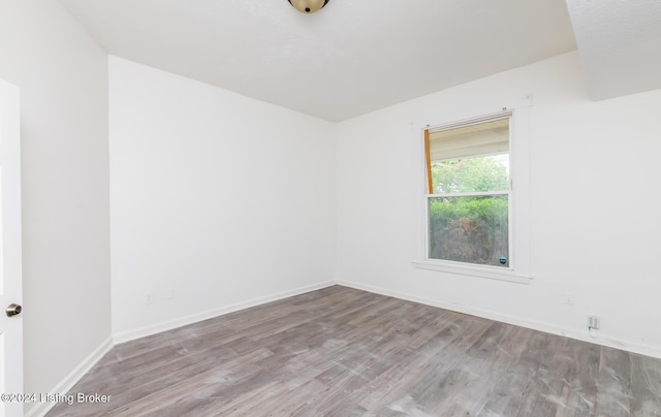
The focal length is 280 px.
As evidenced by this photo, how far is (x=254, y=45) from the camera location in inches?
105

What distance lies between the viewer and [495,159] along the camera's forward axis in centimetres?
343

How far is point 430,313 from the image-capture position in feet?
11.8

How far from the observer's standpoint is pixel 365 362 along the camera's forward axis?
243 centimetres

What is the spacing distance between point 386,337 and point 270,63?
311 centimetres

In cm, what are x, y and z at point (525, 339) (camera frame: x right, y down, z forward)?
(195, 131, 283)

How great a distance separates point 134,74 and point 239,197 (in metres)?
1.70

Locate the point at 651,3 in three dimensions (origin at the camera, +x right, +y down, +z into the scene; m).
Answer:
(1.72, -1.10, 1.52)

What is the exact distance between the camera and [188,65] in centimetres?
302

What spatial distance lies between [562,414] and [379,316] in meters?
1.92

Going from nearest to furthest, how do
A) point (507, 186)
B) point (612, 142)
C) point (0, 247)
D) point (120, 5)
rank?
point (0, 247) < point (120, 5) < point (612, 142) < point (507, 186)

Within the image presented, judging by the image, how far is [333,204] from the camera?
5.10 meters

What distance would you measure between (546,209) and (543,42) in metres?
1.63

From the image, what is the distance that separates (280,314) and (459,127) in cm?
335

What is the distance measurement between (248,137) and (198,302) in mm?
2203

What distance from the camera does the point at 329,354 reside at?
8.45 ft

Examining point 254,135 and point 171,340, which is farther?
point 254,135

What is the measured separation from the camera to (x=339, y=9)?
2172mm

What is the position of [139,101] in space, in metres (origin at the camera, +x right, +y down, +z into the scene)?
(-1.99, -1.12, 2.96)

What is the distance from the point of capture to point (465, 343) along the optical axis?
2785 millimetres

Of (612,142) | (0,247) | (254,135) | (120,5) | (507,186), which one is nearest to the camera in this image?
(0,247)

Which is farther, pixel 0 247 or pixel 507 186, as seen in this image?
pixel 507 186

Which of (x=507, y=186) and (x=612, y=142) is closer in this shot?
(x=612, y=142)
